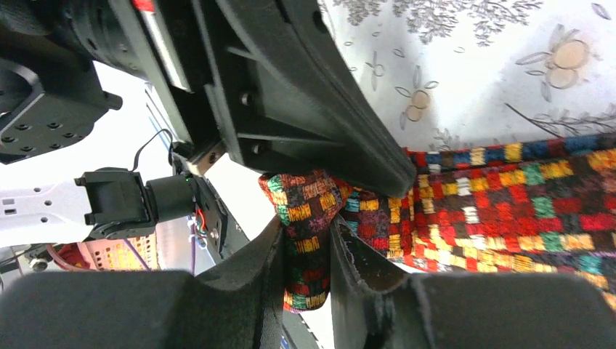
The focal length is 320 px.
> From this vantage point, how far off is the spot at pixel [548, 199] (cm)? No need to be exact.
12 cm
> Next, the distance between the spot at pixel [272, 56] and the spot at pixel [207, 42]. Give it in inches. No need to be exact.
1 in
